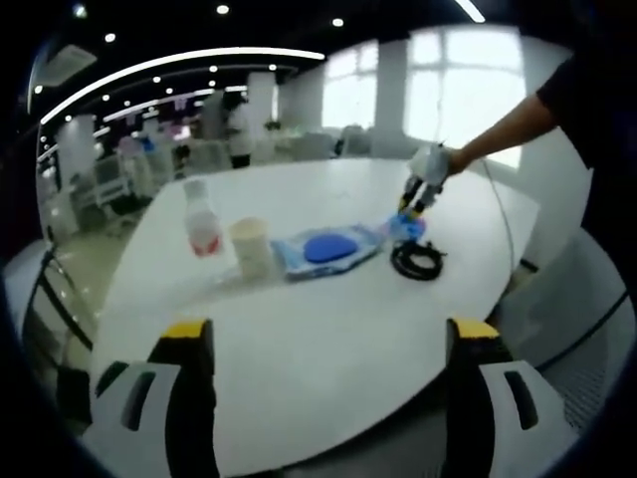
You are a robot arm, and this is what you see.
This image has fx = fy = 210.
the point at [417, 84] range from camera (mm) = 2208
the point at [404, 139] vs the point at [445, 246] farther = point at [404, 139]
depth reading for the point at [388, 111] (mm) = 2802
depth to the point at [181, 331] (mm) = 77
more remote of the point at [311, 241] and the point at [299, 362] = point at [311, 241]
